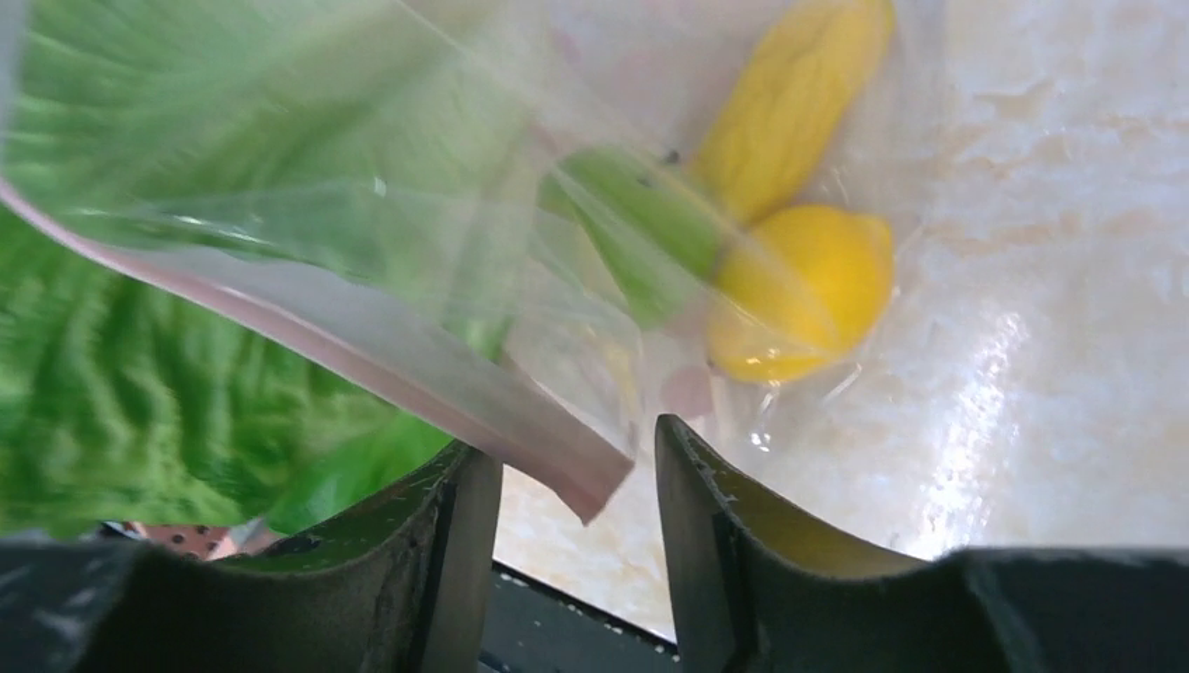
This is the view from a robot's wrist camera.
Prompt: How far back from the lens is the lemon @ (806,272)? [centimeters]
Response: That's 25.1 cm.

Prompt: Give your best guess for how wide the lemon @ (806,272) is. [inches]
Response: That'd be about 3.0 in.

